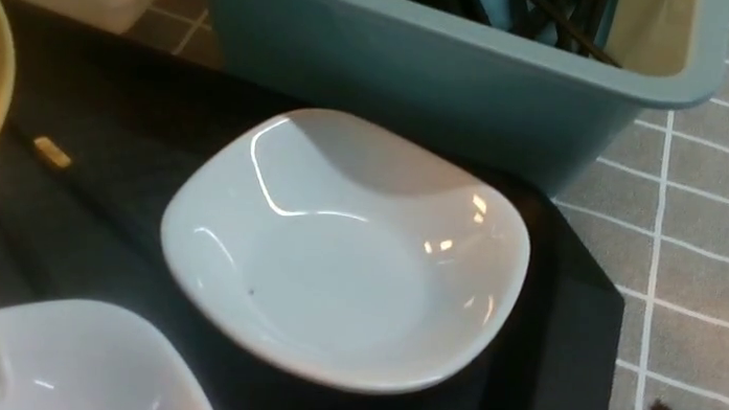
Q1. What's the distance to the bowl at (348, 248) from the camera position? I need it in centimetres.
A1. 38.6 centimetres

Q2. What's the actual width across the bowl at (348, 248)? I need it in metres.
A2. 0.128 metres

